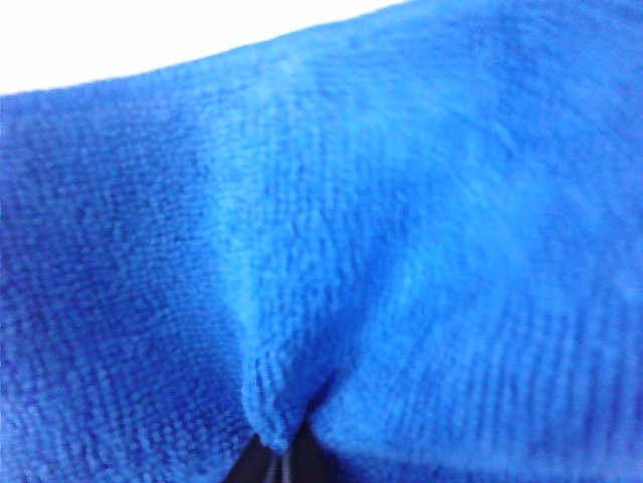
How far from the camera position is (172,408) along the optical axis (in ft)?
0.307

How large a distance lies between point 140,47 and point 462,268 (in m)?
0.088

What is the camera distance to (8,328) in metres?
0.085

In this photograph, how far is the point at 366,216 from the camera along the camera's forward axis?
9.0cm

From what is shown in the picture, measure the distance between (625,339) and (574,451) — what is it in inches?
0.90

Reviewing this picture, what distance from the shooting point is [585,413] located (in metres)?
0.083

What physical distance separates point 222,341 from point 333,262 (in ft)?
0.094

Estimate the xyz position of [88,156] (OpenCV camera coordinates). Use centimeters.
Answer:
(-4.8, -1.7, 9.3)

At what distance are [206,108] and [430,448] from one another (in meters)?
0.081

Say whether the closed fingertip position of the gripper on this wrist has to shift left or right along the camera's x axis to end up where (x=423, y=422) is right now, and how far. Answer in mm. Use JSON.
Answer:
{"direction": "right", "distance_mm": 27}

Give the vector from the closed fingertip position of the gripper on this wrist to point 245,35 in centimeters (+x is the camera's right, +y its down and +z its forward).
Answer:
(-0.9, -8.1, 0.3)

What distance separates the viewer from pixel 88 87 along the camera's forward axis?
0.308 ft

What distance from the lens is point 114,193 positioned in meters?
0.094

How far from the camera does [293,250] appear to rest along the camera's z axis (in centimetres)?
8.9

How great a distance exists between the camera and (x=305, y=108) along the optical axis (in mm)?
91

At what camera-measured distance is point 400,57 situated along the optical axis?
0.299 feet

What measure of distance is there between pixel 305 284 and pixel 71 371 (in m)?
0.049

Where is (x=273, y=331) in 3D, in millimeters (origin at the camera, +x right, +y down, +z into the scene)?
(-10, 18, 88)

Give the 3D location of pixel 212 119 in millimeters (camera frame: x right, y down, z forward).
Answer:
(-24, -25, 95)

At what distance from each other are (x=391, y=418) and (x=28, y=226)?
0.257 ft

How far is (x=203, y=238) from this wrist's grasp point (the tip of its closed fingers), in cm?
4.1
